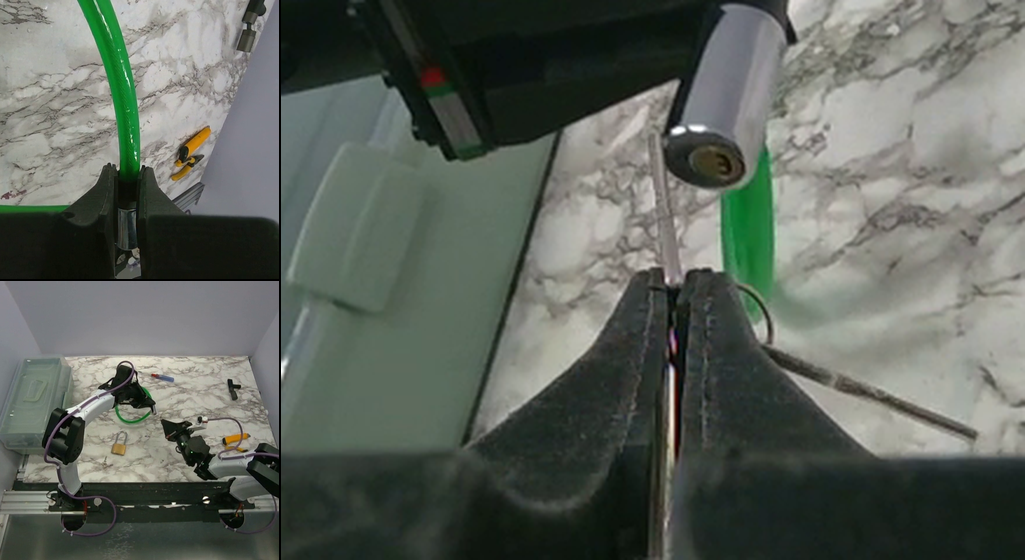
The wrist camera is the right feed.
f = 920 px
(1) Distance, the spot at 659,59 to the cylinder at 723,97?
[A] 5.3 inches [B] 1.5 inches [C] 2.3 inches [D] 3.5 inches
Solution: [B] 1.5 inches
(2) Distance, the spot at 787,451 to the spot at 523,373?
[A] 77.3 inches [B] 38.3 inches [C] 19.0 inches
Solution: [C] 19.0 inches
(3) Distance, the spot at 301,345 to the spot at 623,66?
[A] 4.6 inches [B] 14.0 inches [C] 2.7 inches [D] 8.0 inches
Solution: [B] 14.0 inches
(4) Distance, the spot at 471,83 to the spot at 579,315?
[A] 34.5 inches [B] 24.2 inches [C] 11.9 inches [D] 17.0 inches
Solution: [C] 11.9 inches
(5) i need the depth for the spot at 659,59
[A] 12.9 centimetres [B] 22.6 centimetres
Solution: [B] 22.6 centimetres
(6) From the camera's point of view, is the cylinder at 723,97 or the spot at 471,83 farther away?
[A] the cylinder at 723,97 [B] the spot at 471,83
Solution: [B] the spot at 471,83
